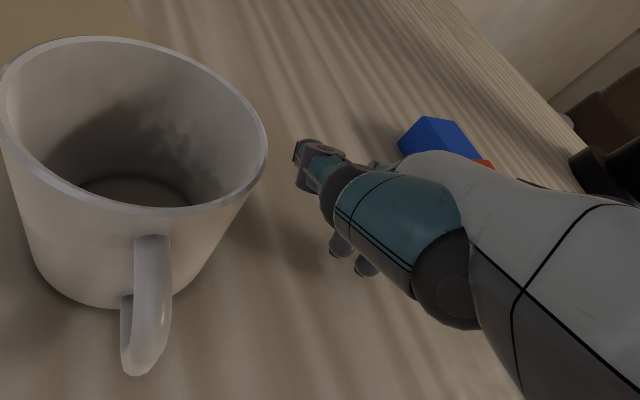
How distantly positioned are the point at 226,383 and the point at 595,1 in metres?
4.077

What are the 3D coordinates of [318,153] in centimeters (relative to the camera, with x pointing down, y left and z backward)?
(-2.3, 0.1, -16.7)

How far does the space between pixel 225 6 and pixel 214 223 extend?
36.7cm

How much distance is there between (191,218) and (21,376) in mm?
107

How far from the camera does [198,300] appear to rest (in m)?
0.187

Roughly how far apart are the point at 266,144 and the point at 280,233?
10.9cm

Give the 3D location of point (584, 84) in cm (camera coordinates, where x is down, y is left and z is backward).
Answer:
(-138.8, -317.8, -396.5)

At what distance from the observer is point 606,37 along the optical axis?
3.475 meters

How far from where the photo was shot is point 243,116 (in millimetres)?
157

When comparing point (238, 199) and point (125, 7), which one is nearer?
point (238, 199)

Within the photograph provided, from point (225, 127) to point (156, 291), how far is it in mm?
93

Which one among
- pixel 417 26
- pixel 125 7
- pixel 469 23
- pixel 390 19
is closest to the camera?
pixel 125 7

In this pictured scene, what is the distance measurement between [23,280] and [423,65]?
0.674m

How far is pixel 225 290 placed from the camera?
0.198 meters

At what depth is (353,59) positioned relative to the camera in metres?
0.494

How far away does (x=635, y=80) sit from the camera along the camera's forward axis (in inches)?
81.24

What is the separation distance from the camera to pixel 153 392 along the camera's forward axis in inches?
6.05

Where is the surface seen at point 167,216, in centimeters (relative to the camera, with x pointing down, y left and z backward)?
(0.5, 4.8, -10.4)

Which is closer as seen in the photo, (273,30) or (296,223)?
(296,223)

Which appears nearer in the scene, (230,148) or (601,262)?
(601,262)

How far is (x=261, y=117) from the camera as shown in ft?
1.011

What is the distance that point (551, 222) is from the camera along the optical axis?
0.241 feet

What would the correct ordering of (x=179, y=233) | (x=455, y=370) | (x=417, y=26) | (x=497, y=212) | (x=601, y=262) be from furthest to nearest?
(x=417, y=26), (x=455, y=370), (x=179, y=233), (x=497, y=212), (x=601, y=262)
